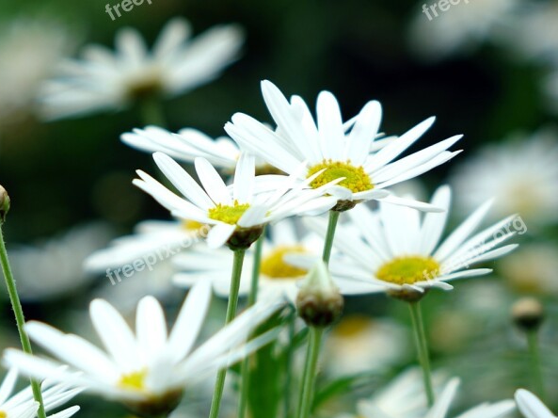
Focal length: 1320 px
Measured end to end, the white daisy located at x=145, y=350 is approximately 0.044 meters.
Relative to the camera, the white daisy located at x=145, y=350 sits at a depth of 0.227 meters.
